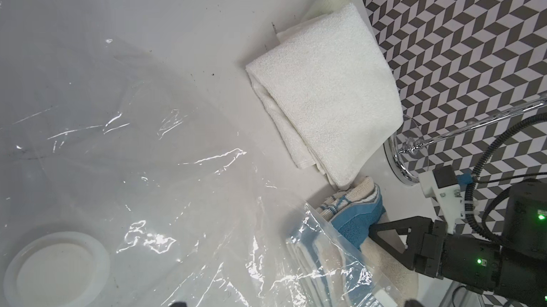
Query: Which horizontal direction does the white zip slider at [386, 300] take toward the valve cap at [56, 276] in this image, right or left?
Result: Left.
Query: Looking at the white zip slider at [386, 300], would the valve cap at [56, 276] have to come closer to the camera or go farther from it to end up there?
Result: Farther.
